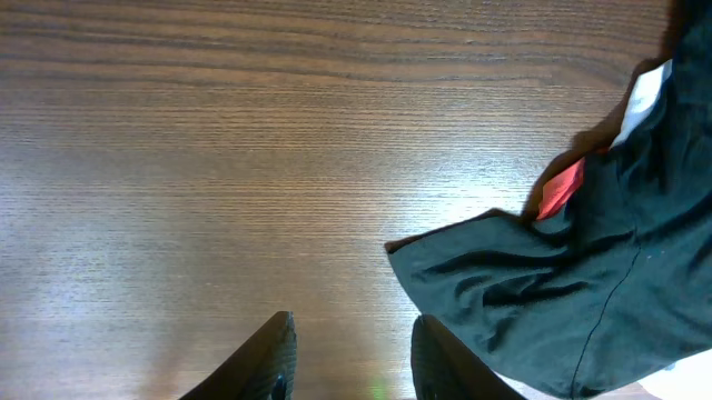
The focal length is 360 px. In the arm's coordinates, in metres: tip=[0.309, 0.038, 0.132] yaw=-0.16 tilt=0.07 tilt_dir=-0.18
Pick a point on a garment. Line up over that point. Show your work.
Garment: pixel (570, 293)
Where the gripper would land: (337, 160)
Gap right in the image: about 0.152 m
Gap up in the image: about -0.085 m
Image right, in the arm's axes = (cos(yaw), sin(yaw)) = (cos(-0.16), sin(-0.16)) = (0.987, -0.159)
Image up, in the arm's axes = (-sin(yaw), cos(yaw)) = (0.159, 0.987)
Move = gap right * image right + gap up * image up = 0.152 * (0.987, -0.159) + (-0.085) * (0.159, 0.987) = (0.137, -0.108) m
New position = tip + move = (0.309, 0.038) + (0.137, -0.108) = (0.446, -0.070) m
Length of the move = sqrt(0.137^2 + (-0.108)^2) = 0.174 m
Lined up to begin with (within 0.02 m)? 0.174 >= 0.02, so no
